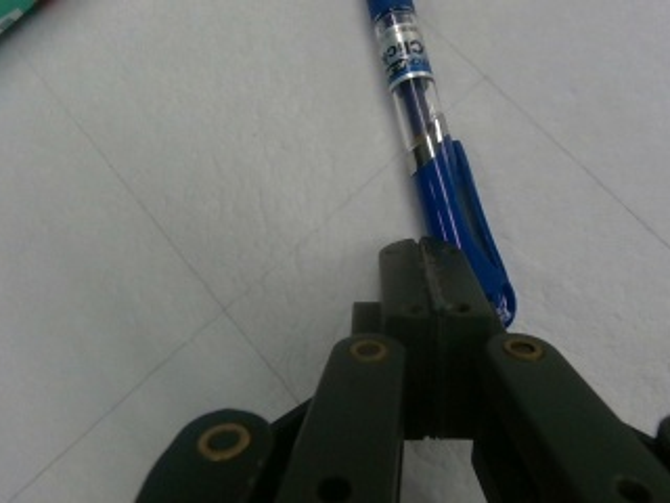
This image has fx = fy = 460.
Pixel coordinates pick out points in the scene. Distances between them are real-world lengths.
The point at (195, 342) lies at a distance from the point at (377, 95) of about 3 inches.
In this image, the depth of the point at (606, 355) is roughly 4 inches.
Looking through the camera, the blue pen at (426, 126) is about 5 inches away.
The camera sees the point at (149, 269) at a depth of 5 inches.
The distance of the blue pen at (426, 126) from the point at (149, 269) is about 3 inches.
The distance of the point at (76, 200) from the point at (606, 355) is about 6 inches.
